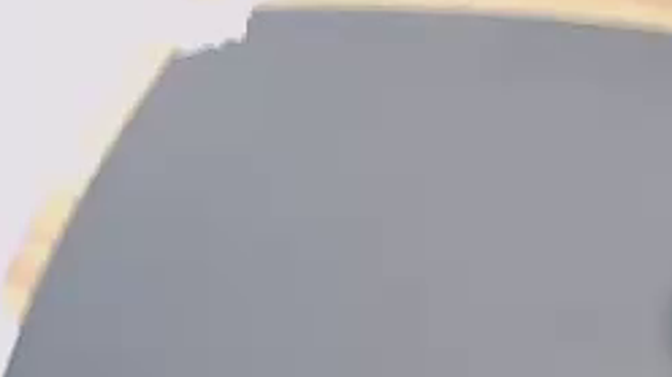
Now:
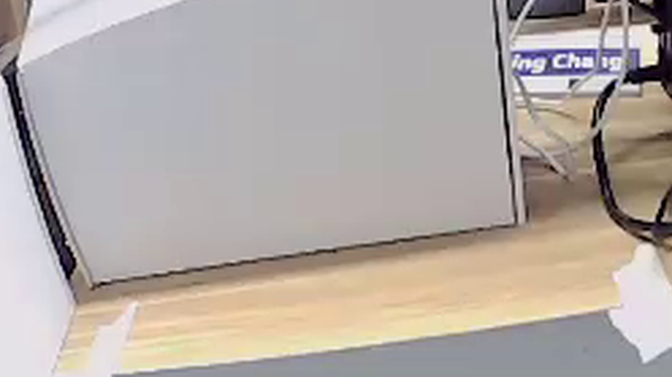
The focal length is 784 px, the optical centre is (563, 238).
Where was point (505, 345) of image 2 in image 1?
out of view
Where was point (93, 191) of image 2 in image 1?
out of view
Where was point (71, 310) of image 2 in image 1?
out of view
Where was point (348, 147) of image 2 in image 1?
out of view
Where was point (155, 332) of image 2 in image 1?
out of view
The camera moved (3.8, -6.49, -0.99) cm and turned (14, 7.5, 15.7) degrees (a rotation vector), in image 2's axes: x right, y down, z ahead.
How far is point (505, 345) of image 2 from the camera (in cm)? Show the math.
In image 1: out of view, so can't triangulate
Depth by eye ≈ 40.6 cm
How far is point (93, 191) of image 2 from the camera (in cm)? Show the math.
In image 1: out of view, so can't triangulate
Depth by eye ≈ 42.0 cm
